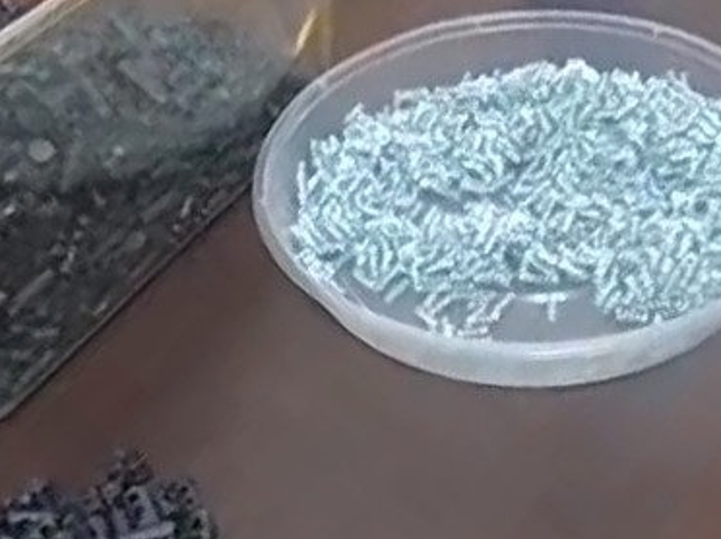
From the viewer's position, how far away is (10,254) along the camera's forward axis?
1.401 feet

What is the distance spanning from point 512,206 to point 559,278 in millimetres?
49

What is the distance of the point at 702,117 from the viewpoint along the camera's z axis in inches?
20.33

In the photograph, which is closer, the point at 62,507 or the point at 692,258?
the point at 62,507

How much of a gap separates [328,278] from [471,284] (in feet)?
0.203

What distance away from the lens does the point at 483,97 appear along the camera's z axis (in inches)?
22.35

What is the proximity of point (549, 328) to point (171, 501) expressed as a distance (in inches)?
6.41

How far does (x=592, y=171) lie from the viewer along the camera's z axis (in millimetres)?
518

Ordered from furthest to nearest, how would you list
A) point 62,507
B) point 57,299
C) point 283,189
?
point 283,189 > point 57,299 > point 62,507

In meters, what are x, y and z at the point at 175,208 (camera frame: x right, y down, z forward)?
(-0.080, -0.026, 0.503)

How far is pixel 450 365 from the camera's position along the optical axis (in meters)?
0.430

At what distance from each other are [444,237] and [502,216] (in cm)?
2.8

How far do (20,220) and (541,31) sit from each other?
281mm

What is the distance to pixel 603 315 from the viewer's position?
453 mm

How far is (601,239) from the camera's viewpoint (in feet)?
1.586

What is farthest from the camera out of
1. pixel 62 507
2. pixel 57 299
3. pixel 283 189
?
pixel 283 189

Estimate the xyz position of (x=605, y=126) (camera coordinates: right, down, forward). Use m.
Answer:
(0.116, -0.068, 0.532)

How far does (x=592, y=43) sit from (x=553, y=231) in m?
0.128

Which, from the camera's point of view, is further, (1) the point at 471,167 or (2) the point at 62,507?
(1) the point at 471,167

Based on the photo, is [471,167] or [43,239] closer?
[43,239]

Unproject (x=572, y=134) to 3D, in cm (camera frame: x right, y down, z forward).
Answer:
(10.1, -6.4, 53.5)

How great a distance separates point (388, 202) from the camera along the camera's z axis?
519 mm

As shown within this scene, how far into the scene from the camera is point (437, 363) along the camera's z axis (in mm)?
431
